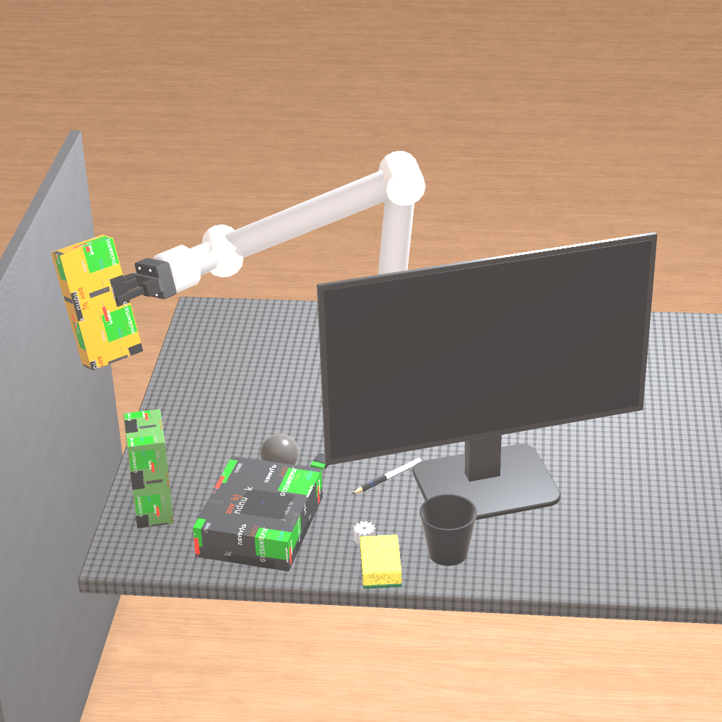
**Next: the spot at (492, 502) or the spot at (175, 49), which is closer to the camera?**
spot at (492, 502)

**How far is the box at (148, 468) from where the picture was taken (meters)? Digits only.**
2.73

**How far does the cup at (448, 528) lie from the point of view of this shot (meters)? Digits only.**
2.73

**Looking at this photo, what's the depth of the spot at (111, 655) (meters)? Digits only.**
3.52

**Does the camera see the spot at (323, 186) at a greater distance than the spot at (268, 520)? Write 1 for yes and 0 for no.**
1

